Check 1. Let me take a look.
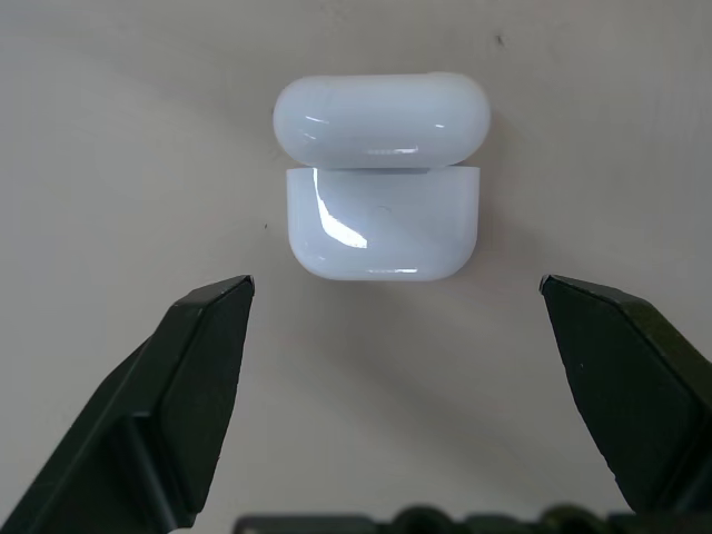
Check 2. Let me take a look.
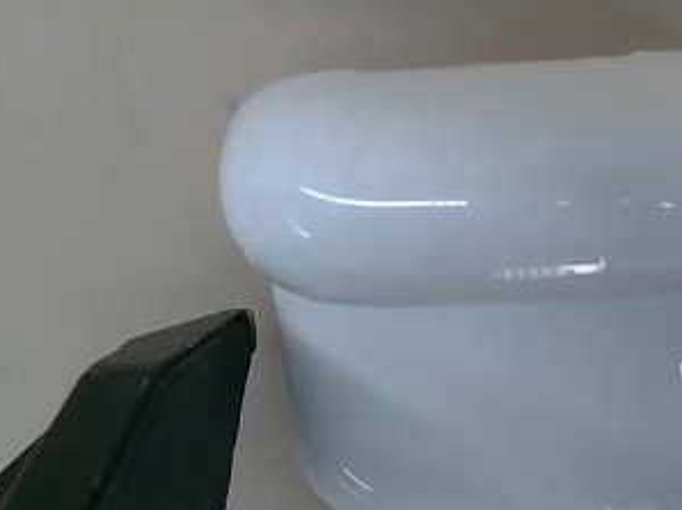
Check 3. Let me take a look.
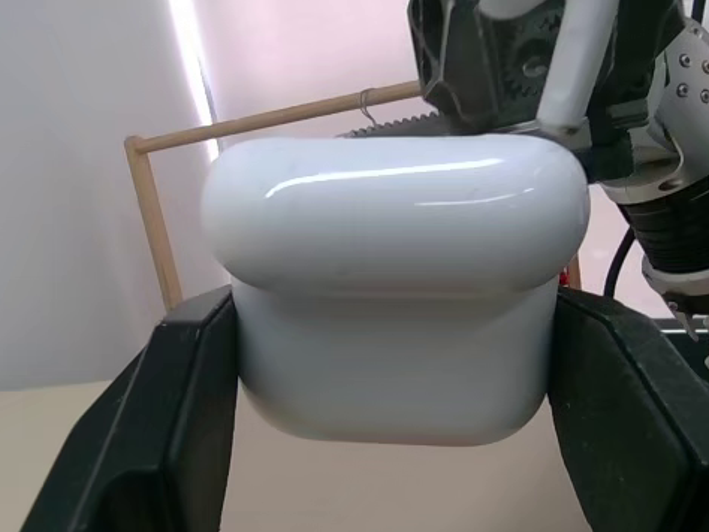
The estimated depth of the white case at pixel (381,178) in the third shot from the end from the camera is 0.108 m.
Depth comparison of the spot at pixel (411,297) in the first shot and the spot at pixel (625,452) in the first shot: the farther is the spot at pixel (411,297) in the first shot.
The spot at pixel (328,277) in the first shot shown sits 0.115 m from the camera.
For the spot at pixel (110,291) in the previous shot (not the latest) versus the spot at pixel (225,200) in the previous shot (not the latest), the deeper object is the spot at pixel (110,291) in the previous shot (not the latest).
